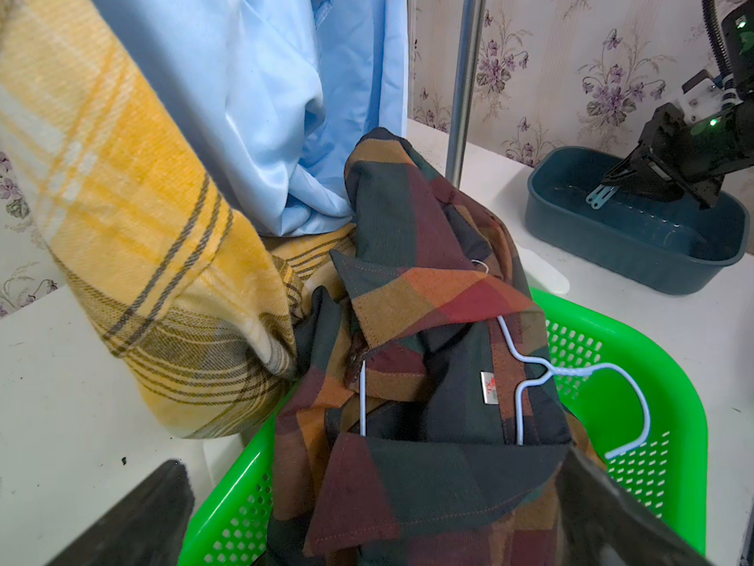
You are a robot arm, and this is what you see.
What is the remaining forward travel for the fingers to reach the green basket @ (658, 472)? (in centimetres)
around 10.9 cm
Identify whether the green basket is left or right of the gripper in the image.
right
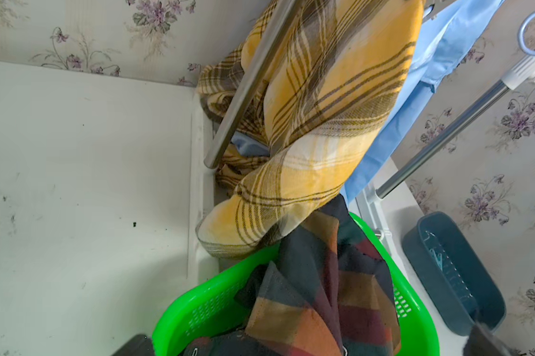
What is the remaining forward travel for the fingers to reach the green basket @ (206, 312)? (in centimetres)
around 20.1 cm
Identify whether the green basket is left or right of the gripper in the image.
left
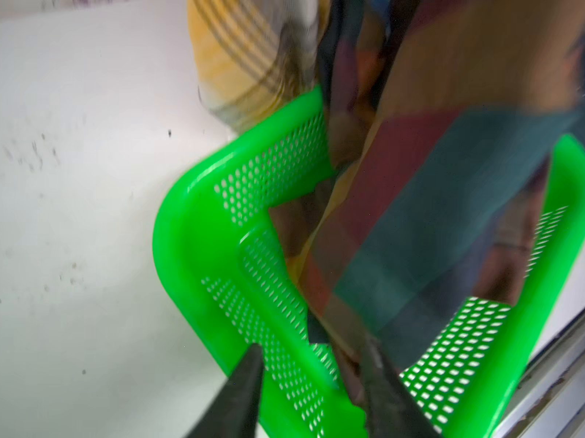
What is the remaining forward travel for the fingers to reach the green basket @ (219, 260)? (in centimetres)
around 12.8 cm
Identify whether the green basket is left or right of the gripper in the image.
left
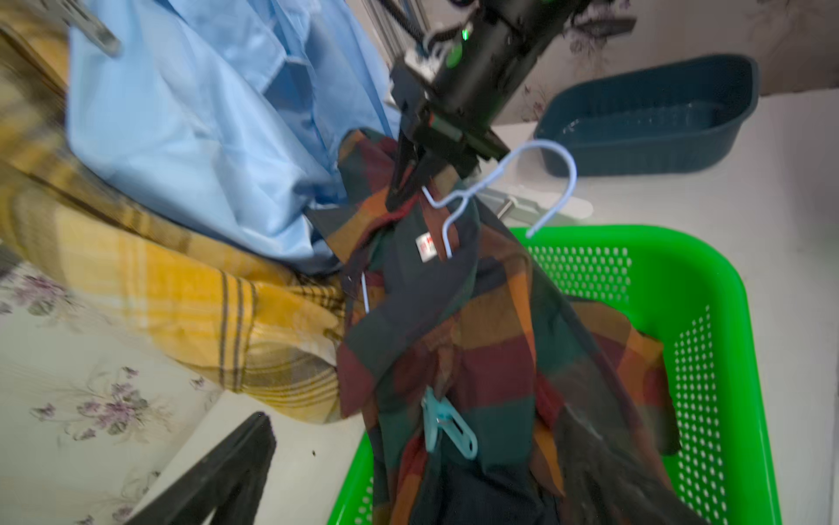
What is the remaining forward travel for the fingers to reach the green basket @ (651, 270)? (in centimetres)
around 17.6 cm
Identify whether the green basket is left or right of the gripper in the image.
right
